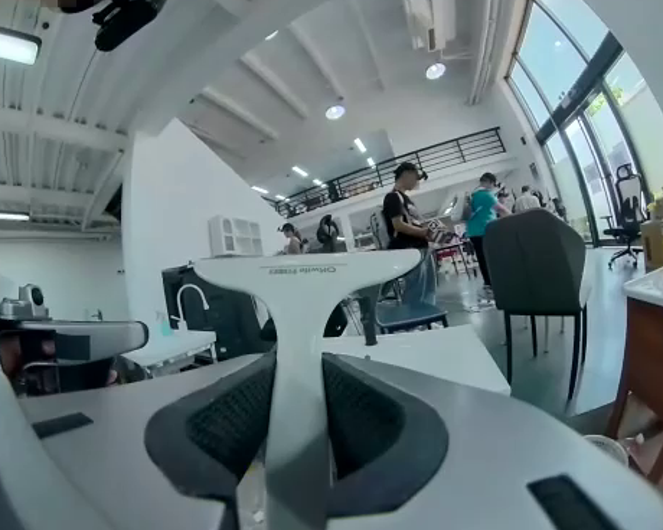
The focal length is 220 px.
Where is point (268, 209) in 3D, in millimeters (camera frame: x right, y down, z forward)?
(-1347, -1204, 4465)

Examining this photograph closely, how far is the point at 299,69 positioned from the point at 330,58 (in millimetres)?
855

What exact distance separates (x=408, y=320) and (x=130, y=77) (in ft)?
8.779

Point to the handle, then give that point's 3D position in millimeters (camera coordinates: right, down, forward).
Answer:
(283,362), at (-22, 47, 98)

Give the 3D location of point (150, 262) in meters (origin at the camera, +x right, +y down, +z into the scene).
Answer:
(-1.483, 0.003, 1.433)

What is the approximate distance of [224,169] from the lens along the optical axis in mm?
3457

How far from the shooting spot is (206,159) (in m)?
3.101

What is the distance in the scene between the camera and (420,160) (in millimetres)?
5132

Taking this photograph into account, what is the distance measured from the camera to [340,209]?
6249mm

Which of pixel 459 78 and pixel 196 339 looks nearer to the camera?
pixel 196 339

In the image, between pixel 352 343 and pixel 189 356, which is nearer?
pixel 352 343

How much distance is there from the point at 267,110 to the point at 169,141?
3.755 metres

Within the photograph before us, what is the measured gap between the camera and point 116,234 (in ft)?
10.306

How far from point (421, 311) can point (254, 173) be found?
7125 millimetres

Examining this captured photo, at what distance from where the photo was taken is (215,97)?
391.5 cm

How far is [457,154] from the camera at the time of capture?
4.759m

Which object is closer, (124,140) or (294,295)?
(294,295)

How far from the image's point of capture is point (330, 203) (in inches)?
251.09
